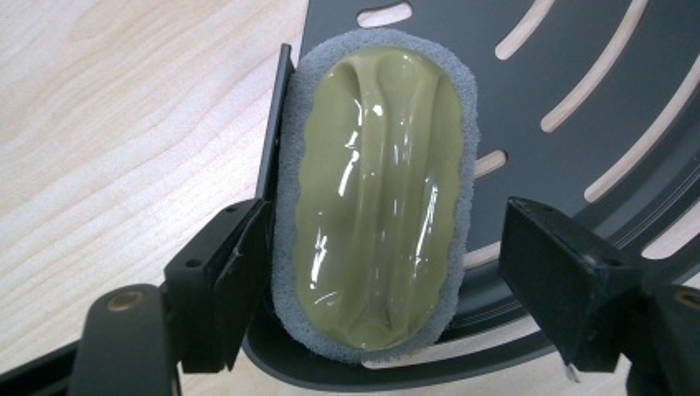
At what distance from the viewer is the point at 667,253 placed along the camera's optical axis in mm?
163

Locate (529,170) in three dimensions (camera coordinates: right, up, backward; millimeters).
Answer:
(86, 13, -171)

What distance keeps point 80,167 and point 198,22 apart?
85 millimetres

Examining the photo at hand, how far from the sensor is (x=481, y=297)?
0.572 feet

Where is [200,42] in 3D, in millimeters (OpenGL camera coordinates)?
(-67, 70, -159)

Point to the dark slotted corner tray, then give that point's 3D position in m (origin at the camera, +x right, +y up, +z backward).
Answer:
(578, 50), at (0.107, 0.069, -0.166)

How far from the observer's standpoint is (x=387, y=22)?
0.161 m

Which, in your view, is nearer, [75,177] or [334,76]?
[334,76]

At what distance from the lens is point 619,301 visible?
6.6cm

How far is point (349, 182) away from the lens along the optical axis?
0.129 metres

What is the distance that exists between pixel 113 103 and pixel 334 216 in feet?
0.381

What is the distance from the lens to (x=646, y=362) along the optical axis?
0.062 meters

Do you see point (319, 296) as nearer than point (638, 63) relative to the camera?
Yes

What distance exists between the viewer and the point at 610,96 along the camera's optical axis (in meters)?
0.169

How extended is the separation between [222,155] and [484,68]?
0.128 metres

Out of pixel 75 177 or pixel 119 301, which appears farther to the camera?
pixel 75 177

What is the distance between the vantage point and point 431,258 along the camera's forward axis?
0.445 feet

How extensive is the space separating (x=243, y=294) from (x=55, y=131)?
145 millimetres
